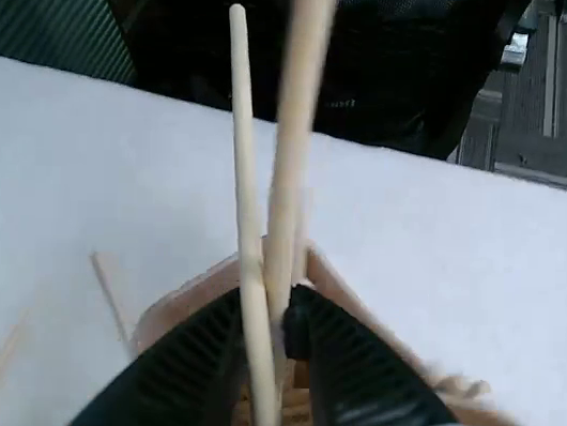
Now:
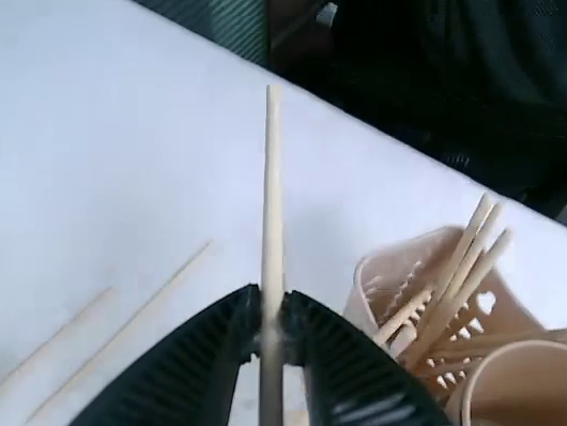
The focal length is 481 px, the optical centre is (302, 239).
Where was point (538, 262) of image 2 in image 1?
[428, 210]
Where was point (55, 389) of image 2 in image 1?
out of view
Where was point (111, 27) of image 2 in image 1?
out of view
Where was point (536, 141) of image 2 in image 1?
[414, 63]
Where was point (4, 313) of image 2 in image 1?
out of view
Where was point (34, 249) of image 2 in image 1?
out of view
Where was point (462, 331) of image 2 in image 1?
hidden
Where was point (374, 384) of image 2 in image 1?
on the gripper
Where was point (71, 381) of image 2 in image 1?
out of view
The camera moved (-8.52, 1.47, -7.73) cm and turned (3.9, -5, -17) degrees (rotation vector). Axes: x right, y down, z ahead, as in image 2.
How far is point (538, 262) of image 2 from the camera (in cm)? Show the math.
Match in image 1: (428, 210)
Lens distortion: small
With the camera's turn undone = (428, 210) rotated by (-3.9, 5, 17) degrees = (472, 287)
Shift in x = 472 − 538 = -66 px
Pixels from centre = 472 − 302 = 170 px
Depth = (focal length × move right − pixels from centre × move ahead) ÷ shift = (481 × (-8.52) − 170 × (-7.73)) ÷ (-66) = (-4098.12 − (-1314.1)) ÷ (-66) = -2784.02 ÷ (-66) = 42.2 cm
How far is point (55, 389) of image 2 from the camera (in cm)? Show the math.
Match in image 1: out of view, so can't triangulate
Estimated depth ≈ 35.3 cm
